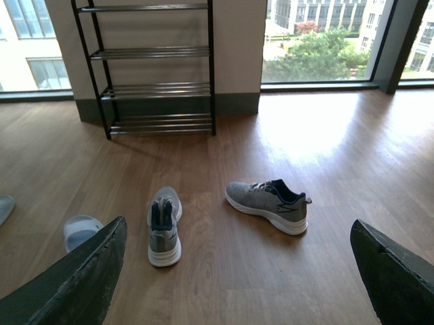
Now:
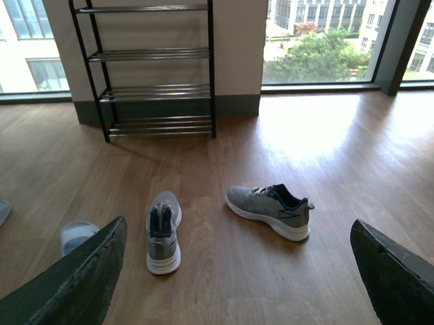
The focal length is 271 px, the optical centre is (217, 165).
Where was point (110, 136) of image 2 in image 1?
[111, 133]
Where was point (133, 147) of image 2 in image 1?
[134, 145]
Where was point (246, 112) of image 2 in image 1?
[246, 110]
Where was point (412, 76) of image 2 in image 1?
[412, 75]
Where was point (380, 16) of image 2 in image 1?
[379, 16]
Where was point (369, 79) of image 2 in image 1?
[368, 78]
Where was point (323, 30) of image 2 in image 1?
[323, 30]
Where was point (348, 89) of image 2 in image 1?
[348, 88]
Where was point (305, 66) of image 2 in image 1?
[305, 65]
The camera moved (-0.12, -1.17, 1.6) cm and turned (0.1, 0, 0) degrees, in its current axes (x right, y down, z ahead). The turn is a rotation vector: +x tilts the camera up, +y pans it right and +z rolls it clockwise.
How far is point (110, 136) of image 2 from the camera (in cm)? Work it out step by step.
Same point in image 1: (111, 133)
Lens distortion: small
Without the rotation = (111, 133) rotated by (-0.1, 0, 0) degrees = (111, 133)
Disparity in y = 133 - 136 = -3 px, too small to triangulate
Depth ~ 127.0 cm
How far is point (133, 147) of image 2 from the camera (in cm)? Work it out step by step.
Same point in image 1: (134, 145)
Lens distortion: small
Without the rotation = (134, 145) rotated by (-0.1, 0, 0) degrees = (134, 145)
Disparity in y = 145 - 147 = -2 px, too small to triangulate
Depth ~ 118.2 cm
